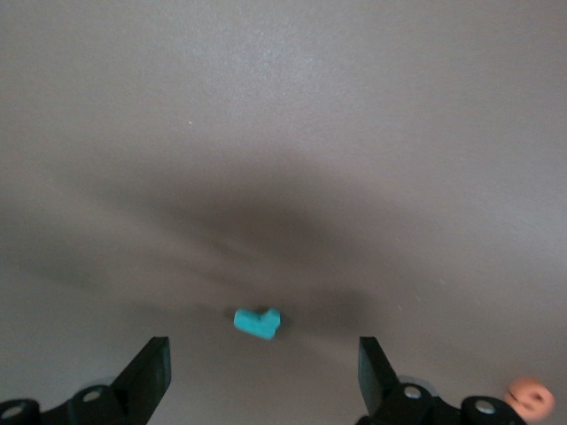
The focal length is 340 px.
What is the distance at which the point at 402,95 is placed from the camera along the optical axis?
0.180m

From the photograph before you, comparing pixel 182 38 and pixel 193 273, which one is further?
pixel 193 273

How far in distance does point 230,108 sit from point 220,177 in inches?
1.44

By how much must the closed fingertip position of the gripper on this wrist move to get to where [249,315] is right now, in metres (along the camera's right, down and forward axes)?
(-0.012, -0.003, 0.039)

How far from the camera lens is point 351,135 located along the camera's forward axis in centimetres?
18.4

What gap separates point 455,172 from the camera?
192mm

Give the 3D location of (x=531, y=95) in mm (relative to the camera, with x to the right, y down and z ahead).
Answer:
(132, -65, 184)

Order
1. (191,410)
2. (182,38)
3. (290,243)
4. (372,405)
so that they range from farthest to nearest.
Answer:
(191,410) → (290,243) → (182,38) → (372,405)

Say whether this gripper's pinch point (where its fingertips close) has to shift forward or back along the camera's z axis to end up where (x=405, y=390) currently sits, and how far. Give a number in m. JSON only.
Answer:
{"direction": "back", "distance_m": 0.057}

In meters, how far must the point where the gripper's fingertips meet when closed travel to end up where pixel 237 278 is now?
0.049

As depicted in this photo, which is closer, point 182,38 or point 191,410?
point 182,38

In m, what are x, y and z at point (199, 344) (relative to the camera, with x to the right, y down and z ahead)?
(-0.053, 0.079, 0.211)

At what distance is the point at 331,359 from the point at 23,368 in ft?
0.627

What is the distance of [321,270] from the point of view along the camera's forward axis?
20.3 centimetres

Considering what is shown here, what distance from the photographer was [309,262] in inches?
7.91

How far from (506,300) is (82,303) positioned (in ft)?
0.848

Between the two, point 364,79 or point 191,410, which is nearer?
point 364,79

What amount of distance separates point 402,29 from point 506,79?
0.063 metres

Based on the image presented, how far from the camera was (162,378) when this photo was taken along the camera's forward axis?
14.3 cm

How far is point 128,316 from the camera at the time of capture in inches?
8.03

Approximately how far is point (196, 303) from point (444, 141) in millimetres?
169

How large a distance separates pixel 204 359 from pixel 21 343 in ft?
0.359

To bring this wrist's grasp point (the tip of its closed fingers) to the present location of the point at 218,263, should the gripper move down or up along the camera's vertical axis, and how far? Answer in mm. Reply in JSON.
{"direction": "up", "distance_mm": 35}

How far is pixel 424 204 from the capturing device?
196mm

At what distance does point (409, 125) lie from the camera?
0.184 meters

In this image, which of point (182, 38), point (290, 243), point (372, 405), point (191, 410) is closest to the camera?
point (372, 405)

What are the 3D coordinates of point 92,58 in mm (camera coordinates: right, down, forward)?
(-96, -78, 169)
